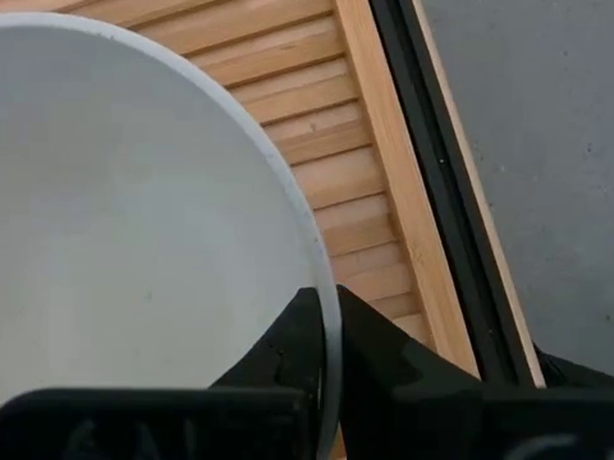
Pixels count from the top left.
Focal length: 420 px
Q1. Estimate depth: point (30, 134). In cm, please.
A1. 11.5 cm.

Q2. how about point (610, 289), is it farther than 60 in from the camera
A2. No.

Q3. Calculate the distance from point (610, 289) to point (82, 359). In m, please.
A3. 1.200 m.

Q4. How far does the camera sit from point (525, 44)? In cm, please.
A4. 112.1 cm.

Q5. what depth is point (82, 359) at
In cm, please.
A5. 13.1 cm.

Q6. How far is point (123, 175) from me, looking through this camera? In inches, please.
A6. 4.8 in.

